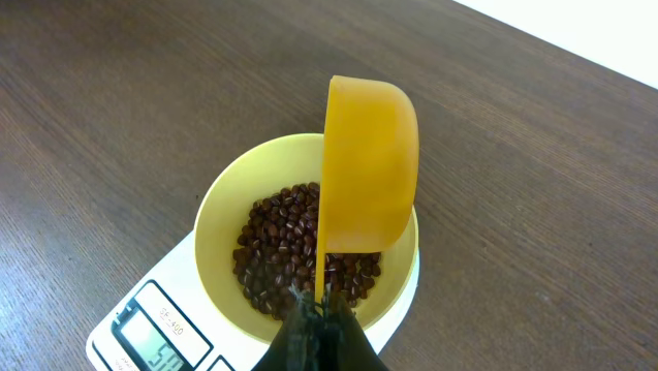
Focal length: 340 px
- Looking at this photo, what's the depth of pixel (308, 100)?
A) 550 millimeters
B) 332 millimeters
C) 910 millimeters
D) 1507 millimeters
- B)
- Distance of pixel (526, 181) from the lens?
A) 499 millimeters
B) 283 millimeters
- B)
- Less than 90 millimeters from the camera: is that where pixel (596, 352) is?
A) No
B) Yes
- A)
- How far is pixel (526, 181) from pixel (596, 352)?
A) 79 millimeters
B) 130 millimeters
C) 29 millimeters
D) 48 millimeters
- B)
- In this photo, does pixel (251, 301) lie less than 100 millimeters from the point the shot was taken from?
A) No
B) Yes
- A)
- what is the distance from camera to pixel (538, 132) minus the distance to pixel (147, 290)
A) 77 millimeters
B) 166 millimeters
- A)
- How far back from the lens is pixel (63, 86)?
A) 102 millimeters
B) 190 millimeters
C) 55 millimeters
D) 353 millimeters
- D)
- Kindly provide the distance between pixel (251, 301) and pixel (538, 132).
A) 806 millimeters
B) 286 millimeters
C) 480 millimeters
- B)
